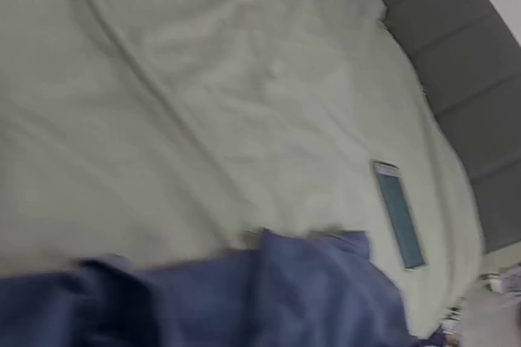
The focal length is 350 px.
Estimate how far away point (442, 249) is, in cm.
56.4
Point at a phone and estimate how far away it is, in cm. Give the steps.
Pixel: (387, 176)
Edge pixels: (384, 162), (416, 268)
Span in the image = √((416 - 384)² + (268 - 162)²) = 111 px
True span ≈ 16.5 cm
Distance from the camera = focal length × true span / span in the image = 350 × 16.5 / 111 = 52.0 cm
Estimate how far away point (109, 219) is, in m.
0.20
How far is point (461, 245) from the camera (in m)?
0.60
